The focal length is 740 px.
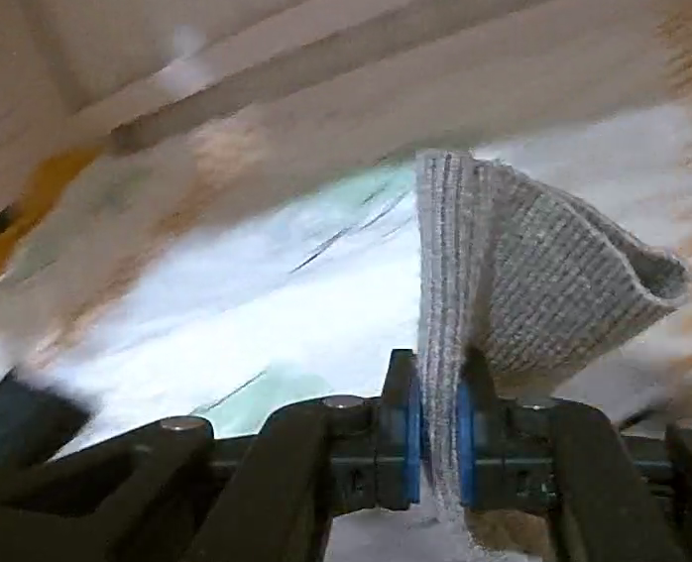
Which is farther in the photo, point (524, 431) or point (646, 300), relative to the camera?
point (646, 300)

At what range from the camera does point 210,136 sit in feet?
4.282

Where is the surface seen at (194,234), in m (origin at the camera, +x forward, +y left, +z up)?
(1.095, 0.228, 0.067)

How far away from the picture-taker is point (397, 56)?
114.8 centimetres

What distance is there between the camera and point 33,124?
1436 mm

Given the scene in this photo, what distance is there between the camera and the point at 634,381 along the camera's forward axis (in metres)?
0.406

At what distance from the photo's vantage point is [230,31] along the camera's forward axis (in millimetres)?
1275

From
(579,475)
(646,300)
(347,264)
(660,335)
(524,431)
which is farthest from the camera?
(347,264)

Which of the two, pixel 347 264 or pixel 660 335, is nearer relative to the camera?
pixel 660 335

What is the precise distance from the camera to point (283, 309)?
2.419 feet

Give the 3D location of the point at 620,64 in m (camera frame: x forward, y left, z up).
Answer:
(0.822, -0.330, 0.260)

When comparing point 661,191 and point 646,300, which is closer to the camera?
point 646,300

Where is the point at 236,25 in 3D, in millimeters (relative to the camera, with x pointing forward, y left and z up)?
(1263, 205, 453)

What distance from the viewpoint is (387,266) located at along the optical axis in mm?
693

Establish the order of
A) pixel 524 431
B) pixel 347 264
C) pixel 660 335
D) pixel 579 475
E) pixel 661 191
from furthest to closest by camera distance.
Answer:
pixel 347 264 > pixel 661 191 > pixel 660 335 > pixel 524 431 > pixel 579 475

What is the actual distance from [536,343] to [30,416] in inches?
26.95

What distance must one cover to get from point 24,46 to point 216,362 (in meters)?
1.069

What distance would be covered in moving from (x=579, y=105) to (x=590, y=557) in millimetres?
803

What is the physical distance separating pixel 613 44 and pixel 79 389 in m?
0.781

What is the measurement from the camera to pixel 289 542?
0.224 ft

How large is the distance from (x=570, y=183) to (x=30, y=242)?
3.180 feet

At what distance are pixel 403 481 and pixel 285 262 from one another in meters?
0.749

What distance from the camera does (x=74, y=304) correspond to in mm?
1036
